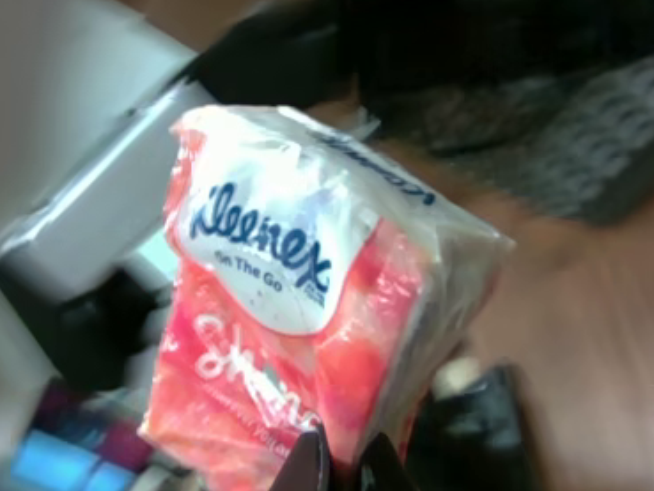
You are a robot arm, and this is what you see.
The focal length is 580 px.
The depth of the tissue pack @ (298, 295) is 3.7 in.
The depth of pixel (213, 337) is 4.3 in.
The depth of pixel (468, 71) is 11.6 in.
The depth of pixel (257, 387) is 4.2 in.
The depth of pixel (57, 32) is 117.8 in.
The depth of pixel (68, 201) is 13.7 in.
